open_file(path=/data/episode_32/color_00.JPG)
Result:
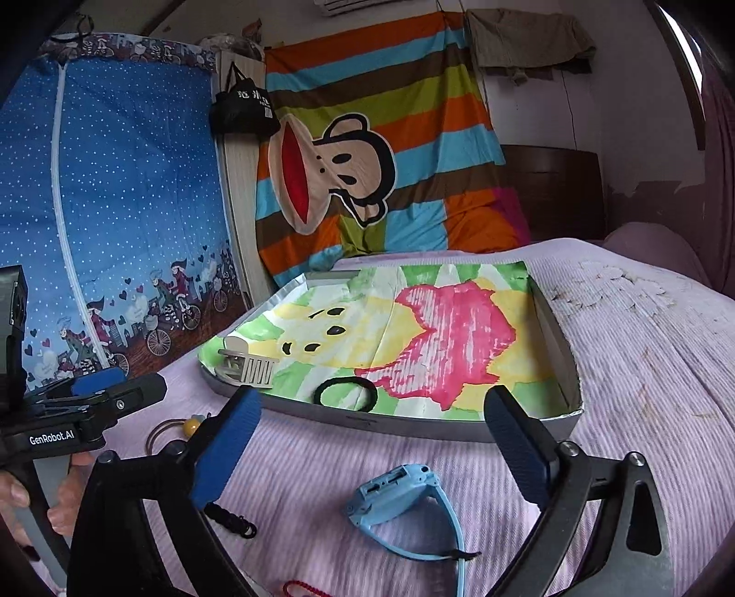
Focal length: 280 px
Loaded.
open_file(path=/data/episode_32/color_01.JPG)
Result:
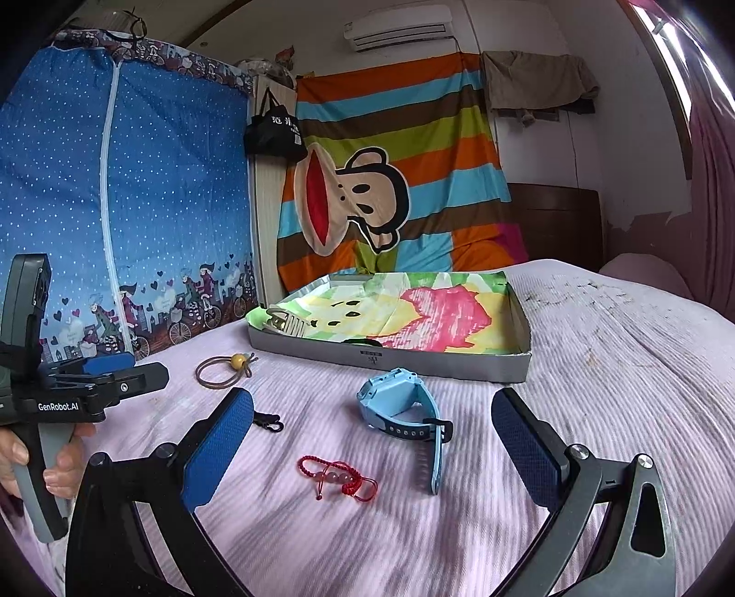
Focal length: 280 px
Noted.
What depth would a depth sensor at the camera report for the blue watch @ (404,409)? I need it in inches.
9.3

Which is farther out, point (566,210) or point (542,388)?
point (566,210)

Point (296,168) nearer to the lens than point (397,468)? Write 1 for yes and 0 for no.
0

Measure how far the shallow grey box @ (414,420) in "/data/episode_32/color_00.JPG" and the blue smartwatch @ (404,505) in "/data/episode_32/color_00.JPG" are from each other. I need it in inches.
2.3

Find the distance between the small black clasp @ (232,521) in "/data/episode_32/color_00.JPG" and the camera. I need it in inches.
5.2

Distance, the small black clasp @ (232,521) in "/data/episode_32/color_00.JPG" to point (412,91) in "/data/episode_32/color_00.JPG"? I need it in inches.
69.5

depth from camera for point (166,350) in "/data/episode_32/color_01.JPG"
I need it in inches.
11.9

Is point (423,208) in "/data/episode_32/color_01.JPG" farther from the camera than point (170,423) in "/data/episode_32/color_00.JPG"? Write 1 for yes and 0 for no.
1

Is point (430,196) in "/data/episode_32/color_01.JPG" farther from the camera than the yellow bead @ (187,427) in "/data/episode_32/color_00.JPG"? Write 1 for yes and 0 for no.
1

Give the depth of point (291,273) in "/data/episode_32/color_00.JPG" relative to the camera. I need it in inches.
54.0

